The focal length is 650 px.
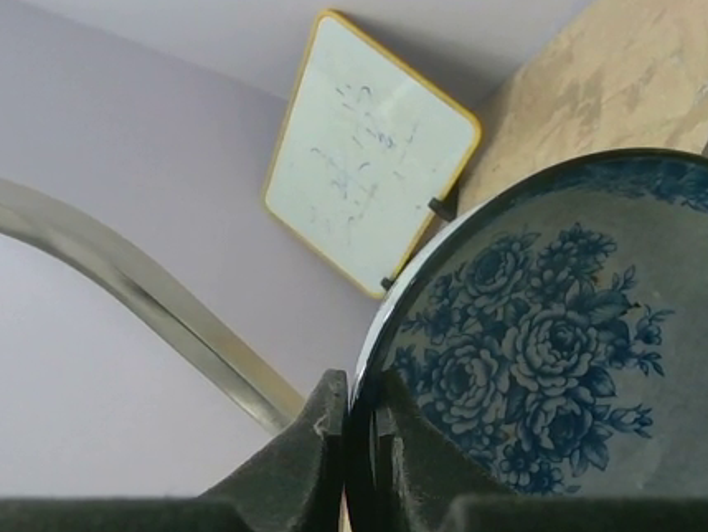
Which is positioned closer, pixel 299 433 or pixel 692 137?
pixel 299 433

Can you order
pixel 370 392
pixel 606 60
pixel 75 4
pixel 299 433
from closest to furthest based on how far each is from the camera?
pixel 299 433 < pixel 370 392 < pixel 606 60 < pixel 75 4

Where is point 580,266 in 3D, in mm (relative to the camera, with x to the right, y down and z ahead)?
(54, 0, 154)

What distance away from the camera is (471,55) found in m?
0.65

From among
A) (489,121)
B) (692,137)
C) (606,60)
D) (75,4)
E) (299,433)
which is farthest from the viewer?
(75,4)

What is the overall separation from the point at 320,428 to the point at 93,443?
2.611ft

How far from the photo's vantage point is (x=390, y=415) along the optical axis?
0.363ft

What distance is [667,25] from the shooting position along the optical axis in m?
0.39

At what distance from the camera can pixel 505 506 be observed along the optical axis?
1.31 inches

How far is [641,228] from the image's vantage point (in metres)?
0.15

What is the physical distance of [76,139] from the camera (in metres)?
0.84

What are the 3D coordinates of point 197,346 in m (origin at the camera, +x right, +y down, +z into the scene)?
(-0.050, 0.026, 0.206)

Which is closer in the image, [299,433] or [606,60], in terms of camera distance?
[299,433]

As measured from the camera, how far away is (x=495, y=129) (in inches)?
25.58

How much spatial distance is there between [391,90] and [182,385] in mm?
451

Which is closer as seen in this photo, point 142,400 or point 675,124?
point 675,124

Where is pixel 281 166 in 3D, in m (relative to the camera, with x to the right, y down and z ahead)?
(-0.091, -0.124, 0.825)

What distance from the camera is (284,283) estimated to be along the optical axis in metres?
0.87

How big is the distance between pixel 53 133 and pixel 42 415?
1.168ft

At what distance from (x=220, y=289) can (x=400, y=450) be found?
2.564 ft

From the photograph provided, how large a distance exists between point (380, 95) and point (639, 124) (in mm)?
348

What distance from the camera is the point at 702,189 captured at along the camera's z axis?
0.15 meters

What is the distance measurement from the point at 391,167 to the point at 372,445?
62.2 centimetres
